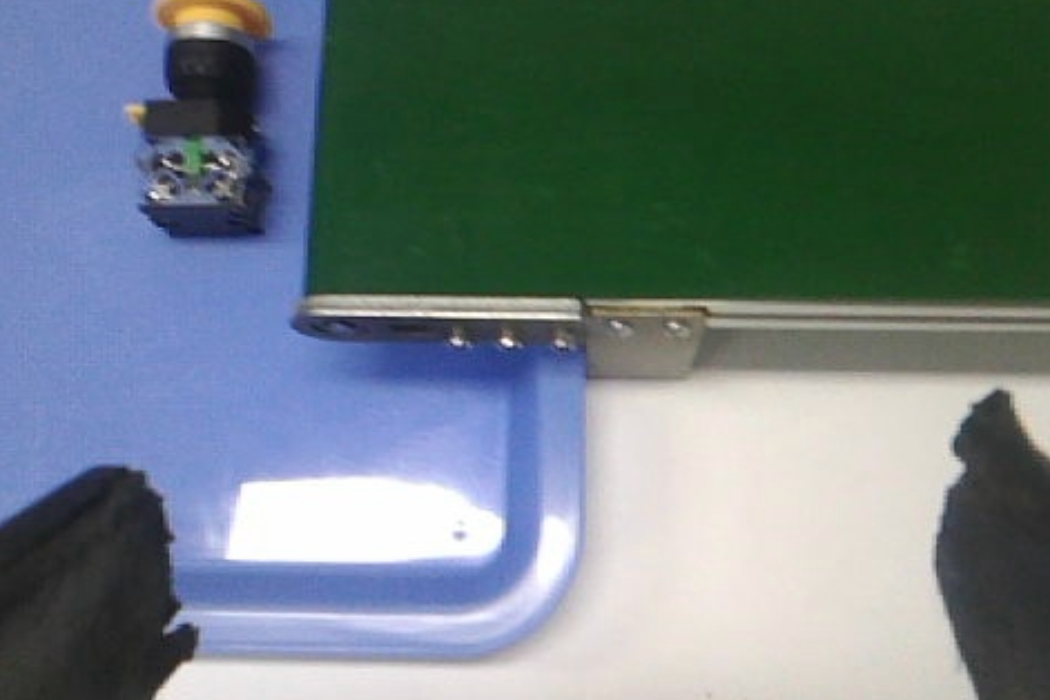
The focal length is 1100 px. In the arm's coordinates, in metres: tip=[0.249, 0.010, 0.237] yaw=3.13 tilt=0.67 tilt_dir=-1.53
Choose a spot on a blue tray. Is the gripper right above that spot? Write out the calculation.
Blue tray: pixel (375, 500)
Where the gripper would land: (555, 625)
Offset right in the picture: about -0.057 m
Offset up in the picture: about 0.035 m
Picture right, in the arm's axes = (cos(yaw), sin(yaw)) = (cos(3.13), sin(3.13)) = (-1.000, 0.012)
Picture up, in the arm's axes = (-sin(yaw), cos(yaw)) = (-0.012, -1.000)
Move = offset right * picture right + offset up * picture up = -0.057 * (-1.000, 0.012) + 0.035 * (-0.012, -1.000) = (0.057, -0.036) m
New position = tip + move = (0.249, 0.010) + (0.057, -0.036) = (0.306, -0.026) m
Distance to move = sqrt(0.057^2 + (-0.036)^2) = 0.067 m
Lined up (within 0.02 m)? 0.067 >= 0.02, so no
